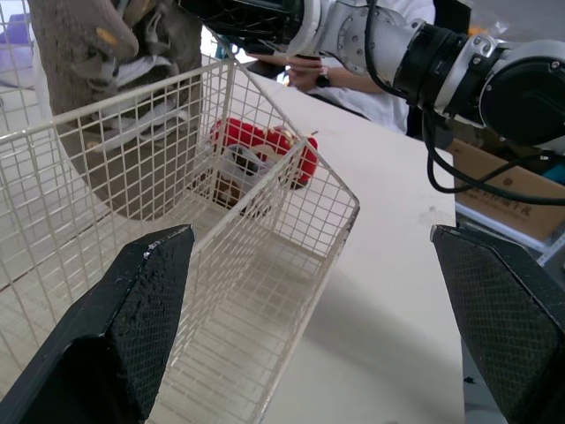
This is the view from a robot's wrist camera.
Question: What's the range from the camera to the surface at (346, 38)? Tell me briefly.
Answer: It's 28.0 cm away.

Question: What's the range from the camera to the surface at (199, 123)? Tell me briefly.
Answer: It's 29.2 cm away.

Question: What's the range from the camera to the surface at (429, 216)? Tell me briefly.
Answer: It's 51.8 cm away.

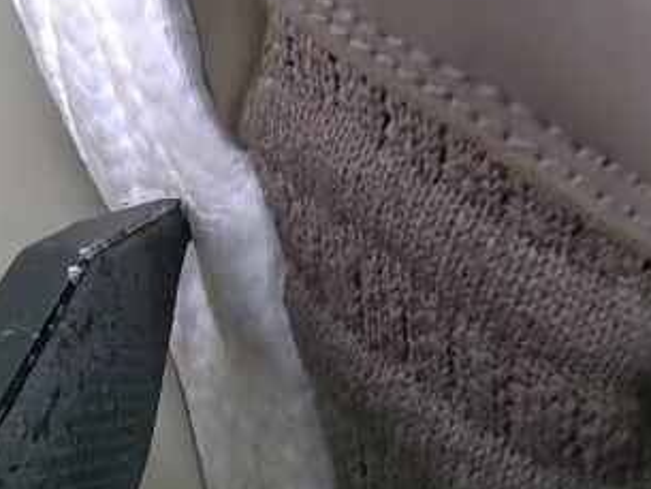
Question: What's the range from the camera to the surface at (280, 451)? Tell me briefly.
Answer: It's 10.4 cm away.

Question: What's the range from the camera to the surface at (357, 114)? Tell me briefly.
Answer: It's 8.1 cm away.

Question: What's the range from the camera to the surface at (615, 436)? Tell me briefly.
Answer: It's 7.5 cm away.

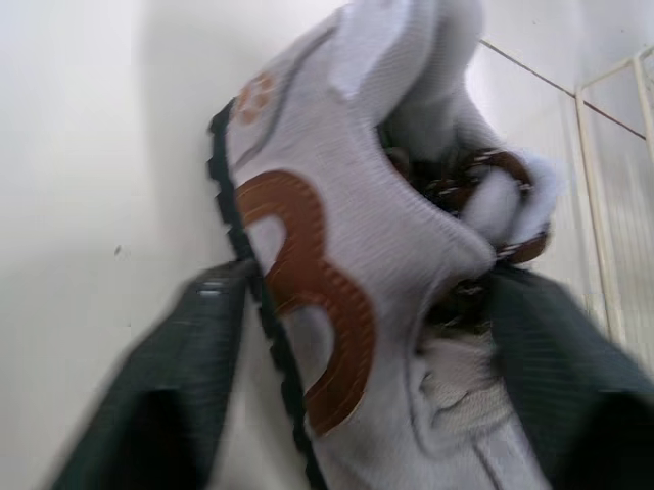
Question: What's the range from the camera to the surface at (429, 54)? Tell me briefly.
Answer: It's 8.0 cm away.

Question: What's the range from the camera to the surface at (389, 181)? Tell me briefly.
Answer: It's 8.2 cm away.

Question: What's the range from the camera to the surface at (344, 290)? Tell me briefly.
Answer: It's 8.6 cm away.

